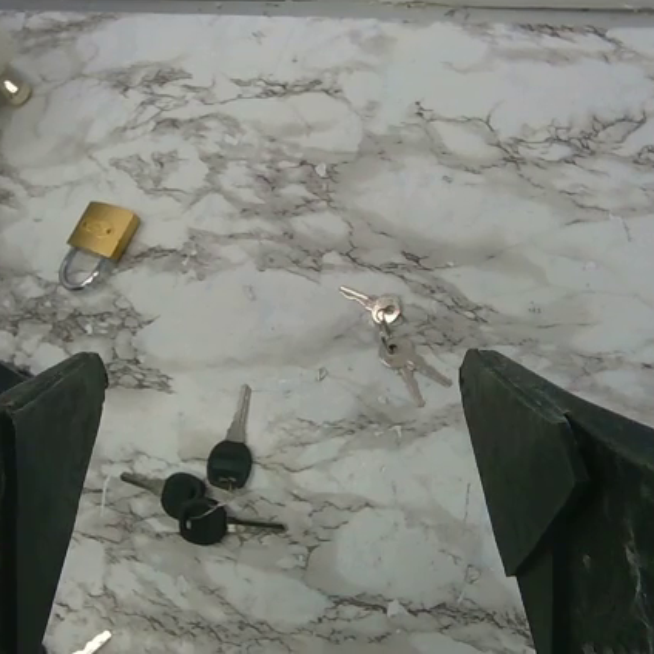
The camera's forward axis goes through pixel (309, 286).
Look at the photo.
Give the 3D coordinates of the brass padlock relative to the camera origin, in cm, with the axis convention x right, y up, z forward.
Answer: (-15.6, 4.0, 45.6)
Give the position of the small silver key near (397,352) in the camera frame (x right, y up, z forward), in cm.
Answer: (5.2, -3.9, 36.2)
